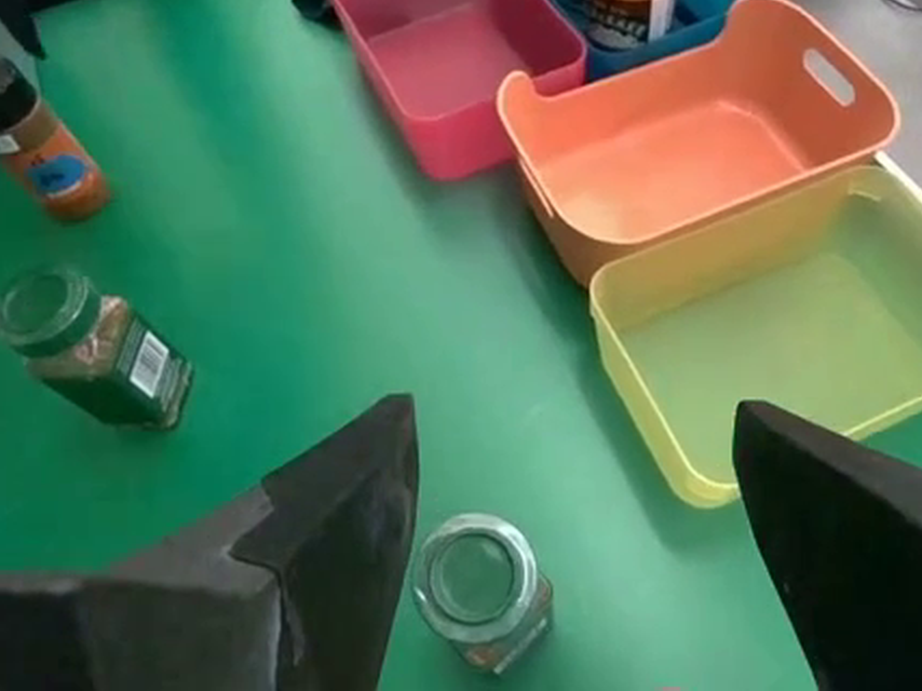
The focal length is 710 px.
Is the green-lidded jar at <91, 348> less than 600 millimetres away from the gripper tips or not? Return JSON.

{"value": true}

